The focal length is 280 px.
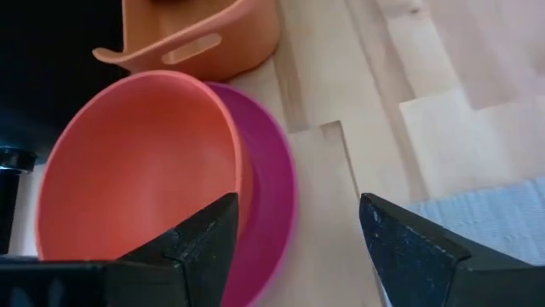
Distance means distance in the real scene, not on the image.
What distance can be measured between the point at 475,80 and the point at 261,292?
0.199m

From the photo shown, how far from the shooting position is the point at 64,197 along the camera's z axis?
183mm

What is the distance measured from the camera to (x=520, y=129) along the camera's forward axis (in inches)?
6.69

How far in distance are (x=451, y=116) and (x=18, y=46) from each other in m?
0.307

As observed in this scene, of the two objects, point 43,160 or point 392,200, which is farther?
point 43,160

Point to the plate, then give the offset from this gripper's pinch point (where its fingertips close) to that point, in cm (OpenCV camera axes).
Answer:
[269,212], offset (-1.4, 2.0, 8.1)

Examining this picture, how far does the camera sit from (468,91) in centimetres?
18.4

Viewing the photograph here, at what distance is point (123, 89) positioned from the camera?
17.4 cm

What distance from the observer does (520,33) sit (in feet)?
0.603

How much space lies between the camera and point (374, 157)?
19.2 centimetres

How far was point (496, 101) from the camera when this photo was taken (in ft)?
0.584

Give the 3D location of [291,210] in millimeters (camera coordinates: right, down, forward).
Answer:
(11, 35, 181)

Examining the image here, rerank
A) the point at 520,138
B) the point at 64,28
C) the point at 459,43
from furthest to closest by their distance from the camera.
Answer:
the point at 64,28 > the point at 459,43 > the point at 520,138

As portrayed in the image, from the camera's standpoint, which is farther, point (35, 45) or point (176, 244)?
point (35, 45)

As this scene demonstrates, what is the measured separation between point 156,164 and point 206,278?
0.166 metres

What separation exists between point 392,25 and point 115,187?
0.800 feet

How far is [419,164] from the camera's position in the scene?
182 millimetres

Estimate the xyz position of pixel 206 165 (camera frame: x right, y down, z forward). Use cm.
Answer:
(-5.3, 0.8, 21.3)
